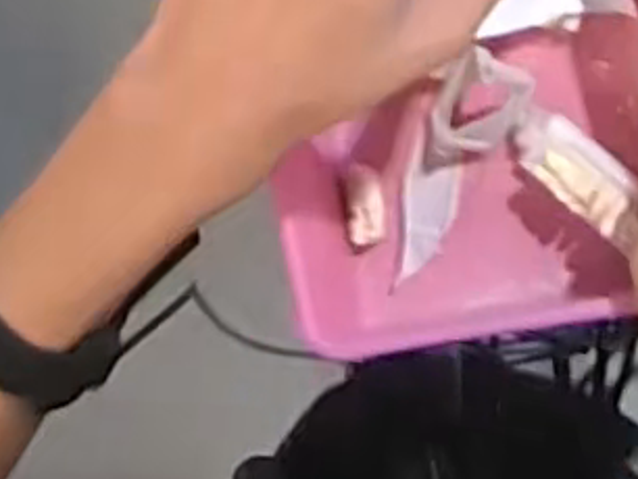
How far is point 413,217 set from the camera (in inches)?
20.65

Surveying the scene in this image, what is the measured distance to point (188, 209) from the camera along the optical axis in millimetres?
410

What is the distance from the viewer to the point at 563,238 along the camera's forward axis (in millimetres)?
513

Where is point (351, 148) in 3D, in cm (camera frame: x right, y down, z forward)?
(1.4, -3.8, 53.2)

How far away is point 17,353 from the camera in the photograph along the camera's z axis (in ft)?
1.42

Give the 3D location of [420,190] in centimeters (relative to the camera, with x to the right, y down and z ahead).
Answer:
(4.2, -2.0, 52.4)

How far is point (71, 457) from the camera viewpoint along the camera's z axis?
173.6 centimetres

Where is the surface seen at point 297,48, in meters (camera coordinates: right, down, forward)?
(-0.006, -0.057, 0.382)

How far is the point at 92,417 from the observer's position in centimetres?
173.1

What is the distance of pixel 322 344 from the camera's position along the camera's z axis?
472 mm

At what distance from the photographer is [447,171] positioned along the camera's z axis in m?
0.52

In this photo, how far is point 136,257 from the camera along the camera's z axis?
41.6 cm

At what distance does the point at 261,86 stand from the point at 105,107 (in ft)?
0.17
